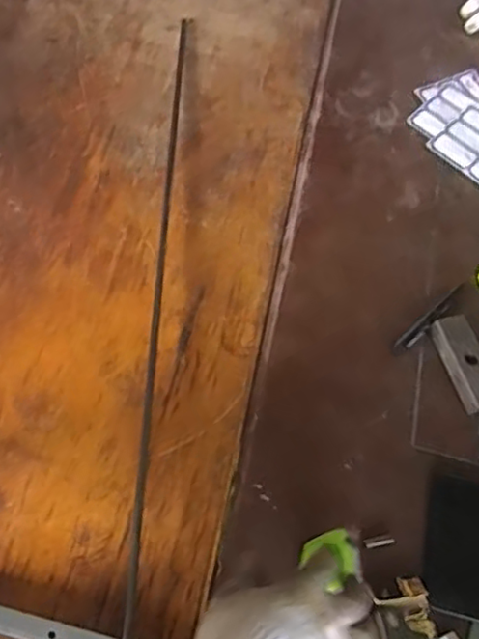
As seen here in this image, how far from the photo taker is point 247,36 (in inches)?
43.59

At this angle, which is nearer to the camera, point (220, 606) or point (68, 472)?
point (220, 606)

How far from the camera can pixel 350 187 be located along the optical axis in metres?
0.983

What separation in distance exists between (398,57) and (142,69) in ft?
1.302

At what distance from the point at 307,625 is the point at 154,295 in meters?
0.458

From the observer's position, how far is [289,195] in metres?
0.949

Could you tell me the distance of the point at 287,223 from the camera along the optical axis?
36.35 inches

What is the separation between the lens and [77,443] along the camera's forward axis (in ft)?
2.275

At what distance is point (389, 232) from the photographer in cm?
96.0

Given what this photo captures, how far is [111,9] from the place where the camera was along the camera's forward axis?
1.085 m

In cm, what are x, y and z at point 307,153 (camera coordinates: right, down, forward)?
(8.4, -22.6, 99.6)

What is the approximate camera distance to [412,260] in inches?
36.99

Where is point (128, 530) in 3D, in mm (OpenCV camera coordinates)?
(-121, 233, 651)

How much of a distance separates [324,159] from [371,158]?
0.072 meters

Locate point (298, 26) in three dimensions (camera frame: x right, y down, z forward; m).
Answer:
(0.075, -0.449, 1.133)

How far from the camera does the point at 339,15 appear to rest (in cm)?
115.7

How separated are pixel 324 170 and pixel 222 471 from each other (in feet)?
1.595

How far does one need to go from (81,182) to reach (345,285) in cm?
38.4

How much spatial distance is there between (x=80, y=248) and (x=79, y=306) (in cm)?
8.8
